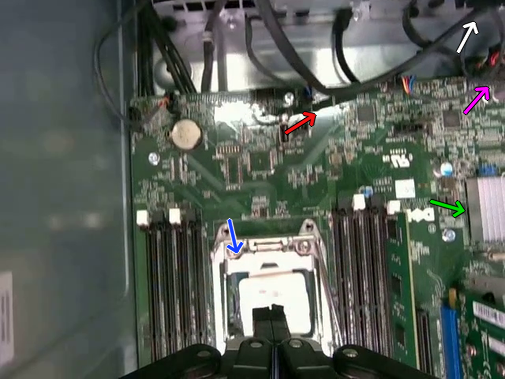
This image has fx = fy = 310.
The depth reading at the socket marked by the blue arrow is 20.4 cm.
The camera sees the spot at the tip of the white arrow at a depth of 22.2 cm.
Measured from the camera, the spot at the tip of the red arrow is 21.4 cm away.
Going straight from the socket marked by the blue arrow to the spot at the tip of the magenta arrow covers 20.3 cm.
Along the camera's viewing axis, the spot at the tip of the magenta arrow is 21.2 cm out.
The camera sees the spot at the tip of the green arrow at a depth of 20.8 cm.
